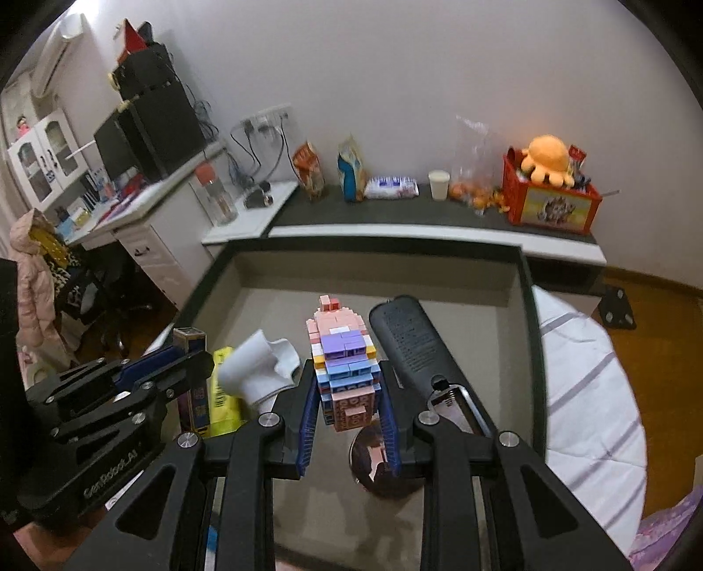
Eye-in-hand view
Find the depth of the spot at 210,215.
A) 53 cm
B) 98 cm
C) 29 cm
D) 15 cm
B
Next, the distance between the spot at 210,215 and the spot at 364,215.
A) 97 cm
B) 149 cm
C) 64 cm
D) 41 cm
C
What distance separates the spot at 447,231 from the camera?
A) 38 cm
B) 75 cm
C) 149 cm
D) 293 cm
B
What distance separates the spot at 360,336 from the spot at 447,231?
A) 75 cm
B) 35 cm
A
Measure the straight-line distance from the spot at 412,150 to the spot at 245,263.
A) 85 cm
B) 127 cm
C) 191 cm
A
